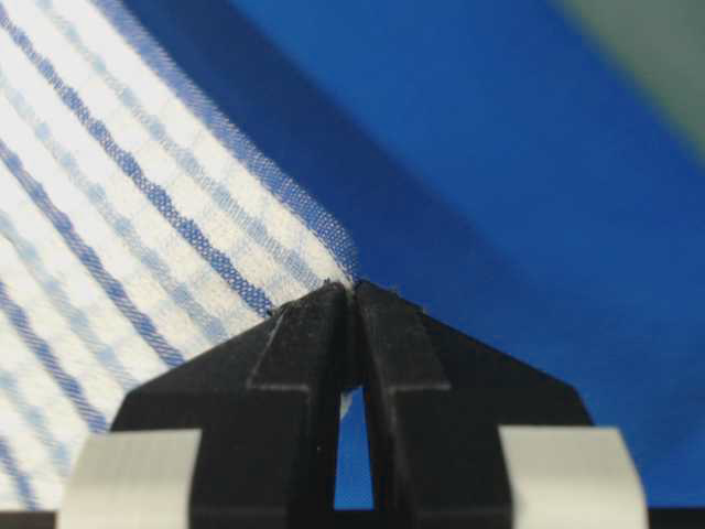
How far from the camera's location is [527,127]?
230 mm

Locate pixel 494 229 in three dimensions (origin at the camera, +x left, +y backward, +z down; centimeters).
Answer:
(-4.5, -22.2, -1.4)

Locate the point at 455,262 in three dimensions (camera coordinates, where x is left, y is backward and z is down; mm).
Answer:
(-33, -219, -4)

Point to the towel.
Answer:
(133, 220)

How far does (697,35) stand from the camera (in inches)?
9.25

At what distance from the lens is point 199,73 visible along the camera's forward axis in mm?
238

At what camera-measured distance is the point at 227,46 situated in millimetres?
240

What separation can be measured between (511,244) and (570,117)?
0.047 m

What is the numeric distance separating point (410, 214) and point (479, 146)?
0.032 meters

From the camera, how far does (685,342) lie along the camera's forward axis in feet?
0.697

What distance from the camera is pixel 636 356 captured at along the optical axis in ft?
0.694

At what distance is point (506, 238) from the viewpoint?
22.1cm

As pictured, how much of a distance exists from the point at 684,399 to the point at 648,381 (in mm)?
11

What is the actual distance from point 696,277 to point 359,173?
108 millimetres

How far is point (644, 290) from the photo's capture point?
216 mm
